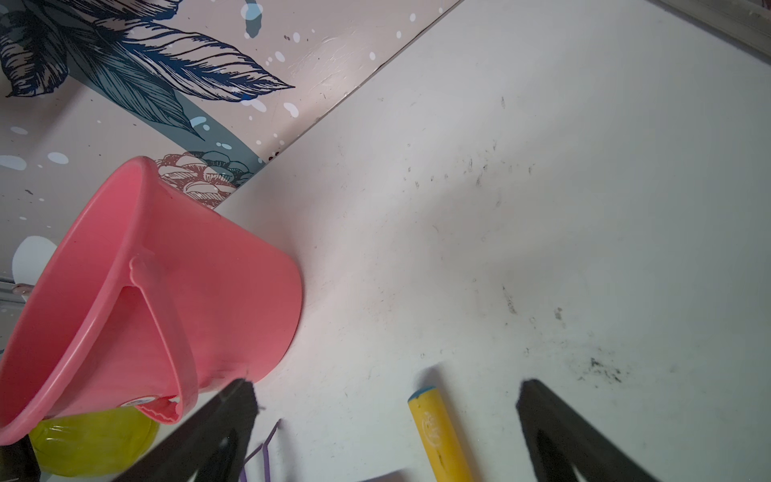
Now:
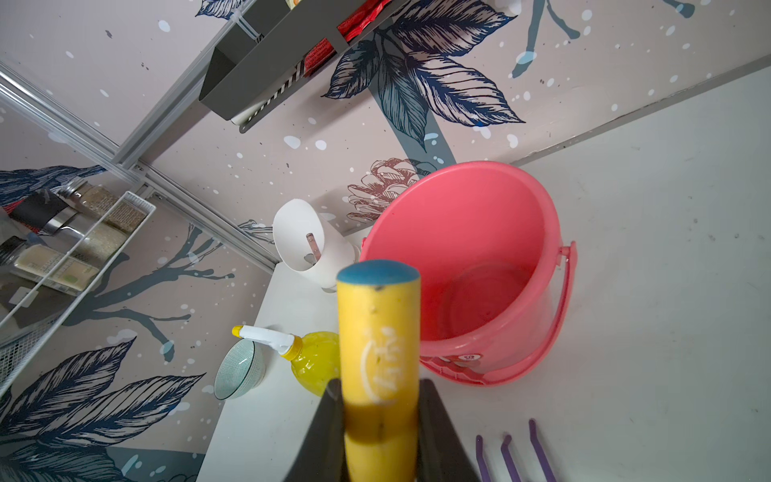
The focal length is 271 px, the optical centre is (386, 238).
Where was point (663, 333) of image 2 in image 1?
[377, 294]
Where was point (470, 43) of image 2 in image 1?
[171, 1]
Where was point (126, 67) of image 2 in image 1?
out of view
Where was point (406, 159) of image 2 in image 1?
[186, 153]
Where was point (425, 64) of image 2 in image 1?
[129, 34]
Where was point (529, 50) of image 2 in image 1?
[250, 2]
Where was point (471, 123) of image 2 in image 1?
[236, 98]
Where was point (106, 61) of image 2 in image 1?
out of view
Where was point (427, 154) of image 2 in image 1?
[207, 142]
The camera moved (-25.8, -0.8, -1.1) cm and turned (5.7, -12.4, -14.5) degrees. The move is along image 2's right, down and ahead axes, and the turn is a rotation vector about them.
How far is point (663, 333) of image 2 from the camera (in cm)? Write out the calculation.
Same point in image 1: (377, 294)
Lens distortion: small
Without the rotation = (377, 294) rotated by (-5.7, 12.4, 14.5) degrees = (418, 327)
Shift in x = 418 - 663 = -245 px
Pixels from centre = 418 - 386 = 32 px
Depth = (focal length · move right - pixels from centre · move ahead) / shift = (271 · (-25.8) - 32 · (-1.1)) / (-245) = (-6991.8 - (-35.2)) / (-245) = -6956.6 / (-245) = 28.4 cm
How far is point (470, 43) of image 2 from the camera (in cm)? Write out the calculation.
Same point in image 1: (171, 1)
Lens distortion: small, but non-square pixels can throw off triangulation
Depth ≈ 44.0 cm
